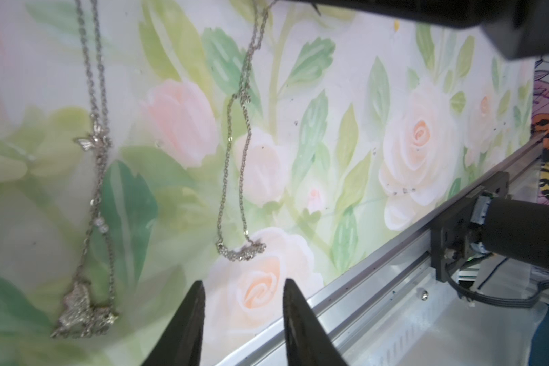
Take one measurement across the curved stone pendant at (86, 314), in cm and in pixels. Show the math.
Physical size ≈ 2.0 cm
Opposite edges: (65, 307), (112, 323)
Apparent size = √((112 − 65)² + (323 − 307)²) = 50 px
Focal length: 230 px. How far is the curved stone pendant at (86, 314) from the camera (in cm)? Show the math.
Distance = focal length × physical size / apparent size = 230 × 2.0 / 50 = 9.2 cm
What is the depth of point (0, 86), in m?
0.079
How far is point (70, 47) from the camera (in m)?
0.087
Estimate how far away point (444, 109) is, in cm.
23.4
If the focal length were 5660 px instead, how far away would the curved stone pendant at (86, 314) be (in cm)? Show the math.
Distance = focal length × physical size / apparent size = 5660 × 2.0 / 50 = 226.4 cm
